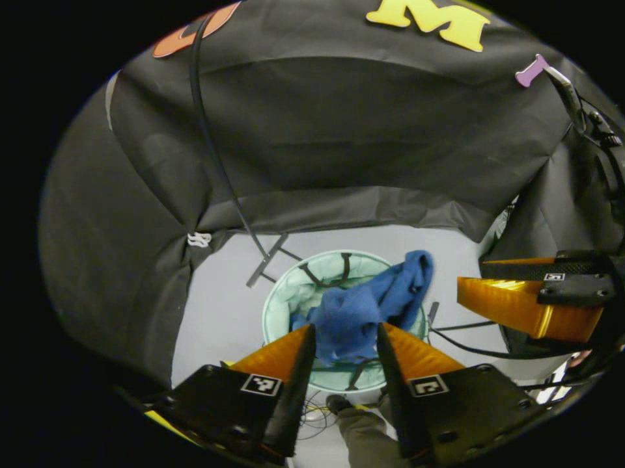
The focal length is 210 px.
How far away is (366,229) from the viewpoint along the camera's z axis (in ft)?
2.981

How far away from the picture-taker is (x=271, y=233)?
0.868m

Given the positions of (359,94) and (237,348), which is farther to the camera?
(237,348)

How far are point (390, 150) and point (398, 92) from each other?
212 mm

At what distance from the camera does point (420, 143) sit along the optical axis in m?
0.518

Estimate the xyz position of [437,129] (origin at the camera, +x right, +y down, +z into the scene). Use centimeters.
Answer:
(35.4, -36.5, 46.7)

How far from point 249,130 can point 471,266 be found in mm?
1126

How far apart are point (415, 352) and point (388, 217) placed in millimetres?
780

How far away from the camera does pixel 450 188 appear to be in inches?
26.14

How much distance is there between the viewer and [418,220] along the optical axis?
0.827 meters

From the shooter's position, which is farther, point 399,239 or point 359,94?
point 399,239

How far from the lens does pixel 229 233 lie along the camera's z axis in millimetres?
879

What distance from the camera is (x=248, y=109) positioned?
1.428 feet

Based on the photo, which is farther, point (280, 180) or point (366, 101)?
point (280, 180)

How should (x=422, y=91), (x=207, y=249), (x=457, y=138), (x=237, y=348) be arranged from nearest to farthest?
(x=422, y=91), (x=457, y=138), (x=237, y=348), (x=207, y=249)

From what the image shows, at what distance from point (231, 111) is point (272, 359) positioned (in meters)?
0.591

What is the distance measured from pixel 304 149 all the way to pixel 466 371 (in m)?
0.623

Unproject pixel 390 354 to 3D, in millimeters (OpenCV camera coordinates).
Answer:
(42, 81, 97)

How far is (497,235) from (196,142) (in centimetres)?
149.0

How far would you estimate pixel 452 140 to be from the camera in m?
0.487

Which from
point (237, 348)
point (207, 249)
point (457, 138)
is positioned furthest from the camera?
point (207, 249)

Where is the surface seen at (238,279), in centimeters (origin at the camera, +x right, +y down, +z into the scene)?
(-30.3, 20.3, 78.7)

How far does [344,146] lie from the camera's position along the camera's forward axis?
55.1 centimetres
